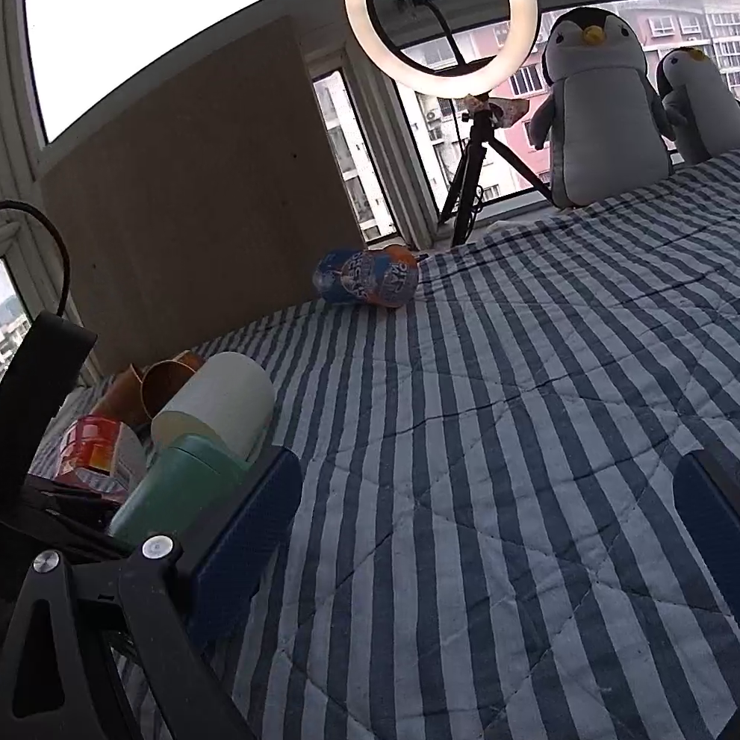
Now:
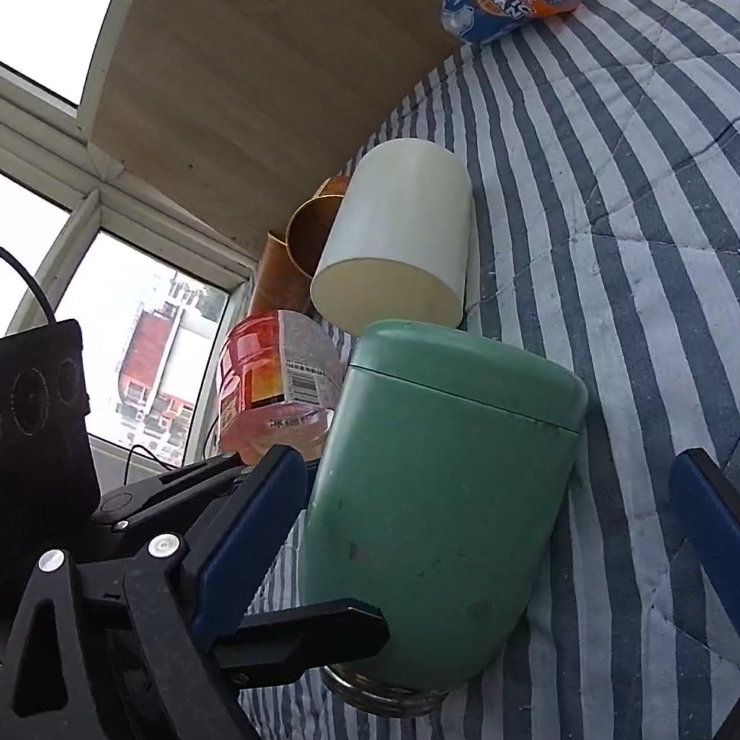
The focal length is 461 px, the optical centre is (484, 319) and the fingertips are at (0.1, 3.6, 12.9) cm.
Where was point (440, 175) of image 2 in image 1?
[257, 390]
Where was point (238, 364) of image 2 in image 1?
[82, 439]
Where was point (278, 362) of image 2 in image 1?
[112, 452]
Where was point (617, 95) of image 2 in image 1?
[381, 382]
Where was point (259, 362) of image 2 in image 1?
[99, 445]
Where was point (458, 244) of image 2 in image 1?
[250, 436]
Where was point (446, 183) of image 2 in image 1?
[259, 397]
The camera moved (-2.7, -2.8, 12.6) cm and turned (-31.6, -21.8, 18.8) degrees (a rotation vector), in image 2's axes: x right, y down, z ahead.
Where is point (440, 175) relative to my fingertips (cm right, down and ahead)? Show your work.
Same point in image 1: (257, 390)
Lens distortion: too large to triangulate
Estimated depth ≈ 23.0 cm
Right of the camera ≈ -2.2 cm
Down from the camera ≈ -7.5 cm
Offset = (right, down, depth) - fingertips = (-2.2, -7.5, 23.0) - (0.1, 3.6, 12.9) = (-2.3, -11.1, 10.1) cm
Between the fingers? no
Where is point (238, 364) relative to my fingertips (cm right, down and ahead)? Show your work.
Same point in image 1: (82, 439)
Lens distortion: too large to triangulate
Estimated depth ≈ 23.8 cm
Right of the camera ≈ -14.2 cm
Down from the camera ≈ 2.6 cm
Offset = (right, down, depth) - fingertips = (-14.2, 2.6, 23.8) - (0.1, 3.6, 12.9) = (-14.3, -1.0, 10.9) cm
Between the fingers? no
